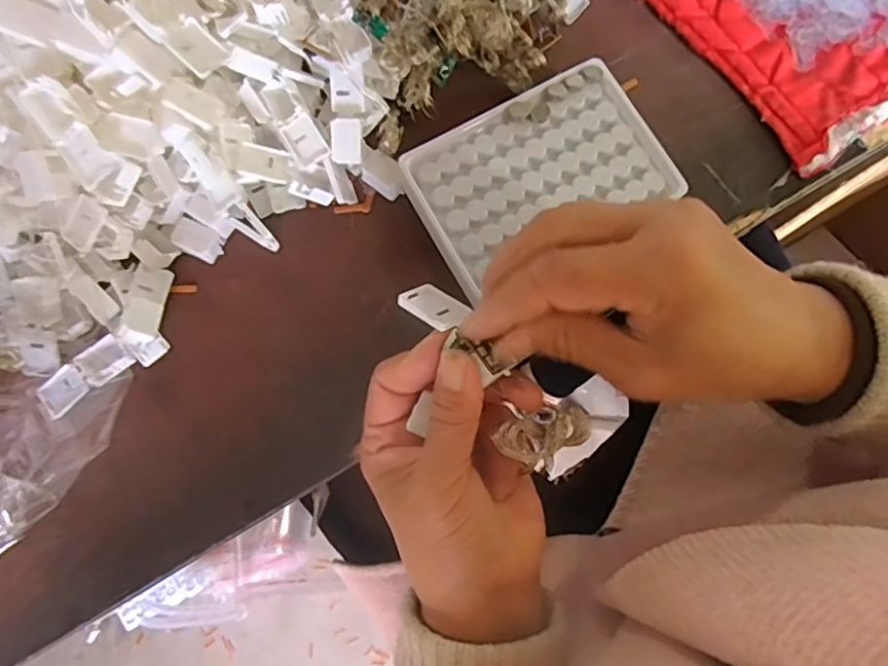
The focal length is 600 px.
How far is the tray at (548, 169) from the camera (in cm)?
34.1
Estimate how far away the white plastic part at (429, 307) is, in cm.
25.6
